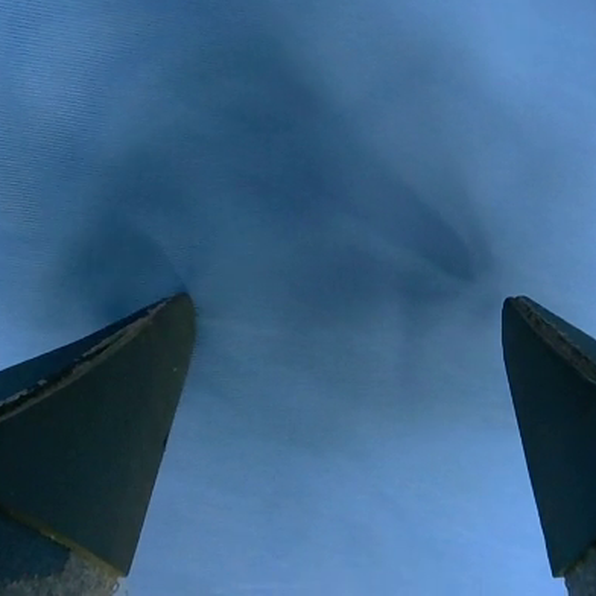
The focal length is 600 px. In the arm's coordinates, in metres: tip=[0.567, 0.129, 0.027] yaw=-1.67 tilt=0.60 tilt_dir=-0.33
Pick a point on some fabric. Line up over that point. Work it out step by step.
Fabric: at (355, 105)
Going straight down, the gripper lands at: (344, 298)
Error right in the image ≈ 0.003 m
Error up in the image ≈ 0.049 m
Image right, in the arm's axes = (cos(yaw), sin(yaw)) = (cos(-1.67), sin(-1.67)) = (-0.099, -0.995)
Image up, in the arm's axes = (-sin(yaw), cos(yaw)) = (0.995, -0.099)
Move = error right * image right + error up * image up = 0.003 * (-0.099, -0.995) + 0.049 * (0.995, -0.099) = (0.048, -0.008) m
Goal = tip + move = (0.567, 0.129) + (0.048, -0.008) = (0.615, 0.121) m
Distance to move = sqrt(0.048^2 + (-0.008)^2) = 0.049 m
Lined up before the move (within 0.02 m)? 0.049 >= 0.02, so no
